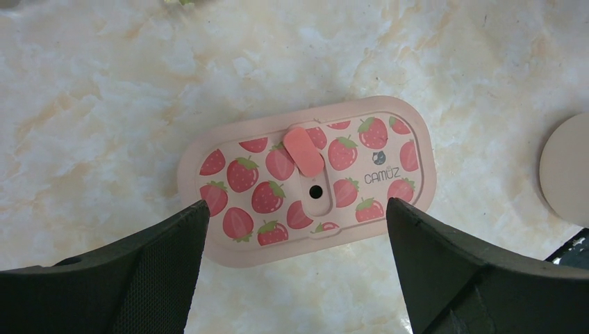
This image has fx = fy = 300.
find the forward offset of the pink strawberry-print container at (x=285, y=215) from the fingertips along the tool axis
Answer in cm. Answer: 3 centimeters.
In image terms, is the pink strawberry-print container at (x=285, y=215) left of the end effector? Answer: Yes.
